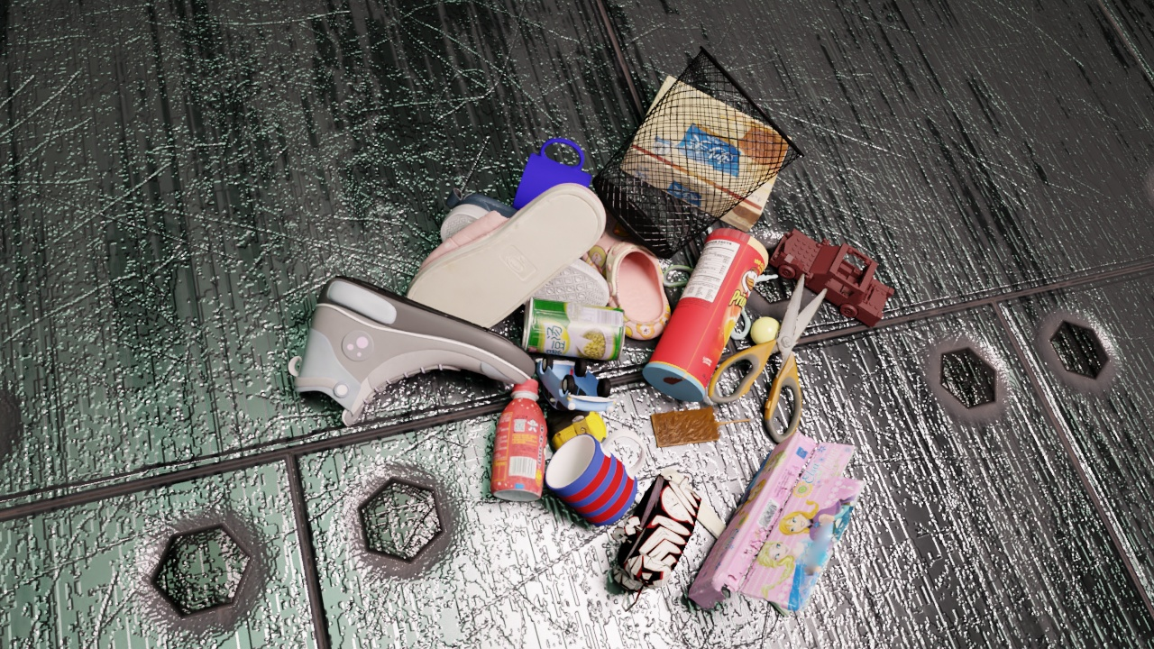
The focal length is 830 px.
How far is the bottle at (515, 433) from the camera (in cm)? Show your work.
Edge pixels: (528, 379), (516, 501)
Real span across the line of sight ≈ 14.2 cm
Span in the image = sqrt((528 - 516)^2 + (501 - 379)^2) = 123 px
Depth = focal length * real span / span in the image = 830 * 14.2 / 123 = 95.8 cm
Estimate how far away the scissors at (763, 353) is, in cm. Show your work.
Edge pixels: (804, 274), (723, 403)
Real span across the line of sight ≈ 19.6 cm
Span in the image = sqrt((804 - 723)^2 + (403 - 274)^2) = 152 px
Depth = focal length * real span / span in the image = 830 * 19.6 / 152 = 107.0 cm
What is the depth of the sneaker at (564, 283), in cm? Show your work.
Edge pixels: (446, 203), (605, 305)
Real span across the line of sight ≈ 23.8 cm
Span in the image = sqrt((605 - 446)^2 + (305 - 203)^2) = 189 px
Depth = focal length * real span / span in the image = 830 * 23.8 / 189 = 104.5 cm
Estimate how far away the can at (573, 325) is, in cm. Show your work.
Edge pixels: (524, 323), (624, 336)
Real span across the line of sight ≈ 12.4 cm
Span in the image = sqrt((624 - 524)^2 + (336 - 323)^2) = 101 px
Depth = focal length * real span / span in the image = 830 * 12.4 / 101 = 101.9 cm
